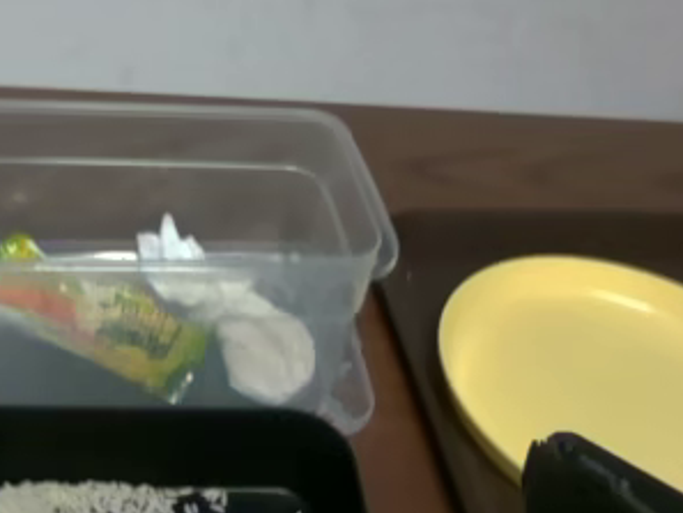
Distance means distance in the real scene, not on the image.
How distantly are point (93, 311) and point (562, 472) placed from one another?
230mm

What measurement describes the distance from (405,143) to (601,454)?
0.522 meters

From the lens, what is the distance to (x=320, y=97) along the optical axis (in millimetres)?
635

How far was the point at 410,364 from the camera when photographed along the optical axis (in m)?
0.398

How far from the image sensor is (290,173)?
403 millimetres

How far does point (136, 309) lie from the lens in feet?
0.949

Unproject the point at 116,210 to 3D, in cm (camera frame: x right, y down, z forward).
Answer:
(-12.5, -2.5, 39.9)

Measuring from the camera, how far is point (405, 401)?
378 millimetres

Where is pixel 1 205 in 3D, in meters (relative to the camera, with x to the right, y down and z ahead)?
(-0.185, -0.027, 0.381)

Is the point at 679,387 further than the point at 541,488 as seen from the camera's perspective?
Yes

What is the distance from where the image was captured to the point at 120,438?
0.976 feet

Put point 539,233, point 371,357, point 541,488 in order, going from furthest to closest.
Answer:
point 539,233 → point 371,357 → point 541,488

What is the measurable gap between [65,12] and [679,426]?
0.494 metres

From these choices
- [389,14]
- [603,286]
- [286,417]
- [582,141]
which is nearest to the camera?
[286,417]

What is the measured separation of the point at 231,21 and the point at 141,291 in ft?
1.187

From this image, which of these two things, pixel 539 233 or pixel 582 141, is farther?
pixel 582 141

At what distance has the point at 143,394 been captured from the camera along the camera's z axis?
1.046 feet

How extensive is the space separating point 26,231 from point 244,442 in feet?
0.601

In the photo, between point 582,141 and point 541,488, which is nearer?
point 541,488

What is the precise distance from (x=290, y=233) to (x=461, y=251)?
11.7cm

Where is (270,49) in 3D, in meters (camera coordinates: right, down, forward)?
(-0.059, -0.169, 0.603)

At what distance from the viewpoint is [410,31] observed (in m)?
0.612

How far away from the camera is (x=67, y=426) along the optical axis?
0.954ft
